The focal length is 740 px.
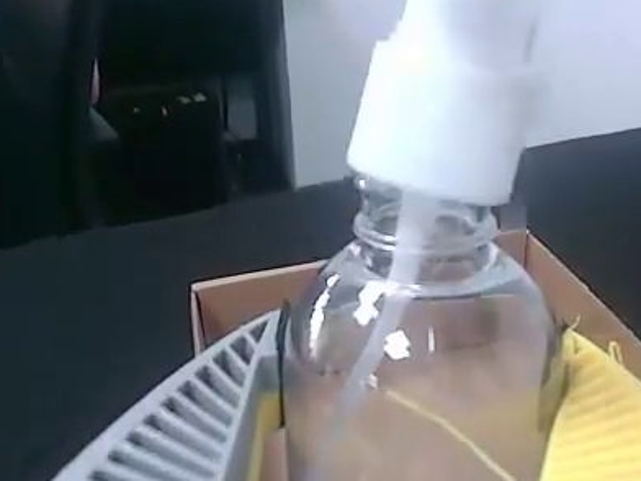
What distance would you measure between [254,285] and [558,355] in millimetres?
235

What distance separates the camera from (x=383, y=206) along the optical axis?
9.9 cm

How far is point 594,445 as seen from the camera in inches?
3.78

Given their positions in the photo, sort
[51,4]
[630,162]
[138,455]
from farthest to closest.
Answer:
[51,4]
[630,162]
[138,455]

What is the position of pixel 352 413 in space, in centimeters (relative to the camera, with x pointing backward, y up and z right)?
(-10.4, -2.4, 0.4)

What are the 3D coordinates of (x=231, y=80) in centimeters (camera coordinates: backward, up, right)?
(-164.7, 35.3, -19.7)

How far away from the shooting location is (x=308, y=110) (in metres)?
1.70

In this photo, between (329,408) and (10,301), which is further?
(10,301)

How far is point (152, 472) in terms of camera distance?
0.306 ft

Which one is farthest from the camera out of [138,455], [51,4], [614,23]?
[614,23]

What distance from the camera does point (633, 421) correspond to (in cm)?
9.8

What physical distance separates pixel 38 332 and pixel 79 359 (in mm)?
36

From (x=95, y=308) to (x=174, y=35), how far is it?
4.099 ft

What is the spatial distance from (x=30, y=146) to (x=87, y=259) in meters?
0.35

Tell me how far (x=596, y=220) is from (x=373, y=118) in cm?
41.7

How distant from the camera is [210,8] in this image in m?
1.55

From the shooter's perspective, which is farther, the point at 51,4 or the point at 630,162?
the point at 51,4

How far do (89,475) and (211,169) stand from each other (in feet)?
5.22

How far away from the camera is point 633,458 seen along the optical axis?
0.302ft

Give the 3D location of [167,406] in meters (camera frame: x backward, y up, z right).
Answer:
(-0.105, -0.022, -0.021)

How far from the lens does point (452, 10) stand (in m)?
0.09

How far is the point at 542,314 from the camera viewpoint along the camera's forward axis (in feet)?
0.35

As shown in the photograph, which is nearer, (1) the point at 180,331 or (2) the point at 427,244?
(2) the point at 427,244
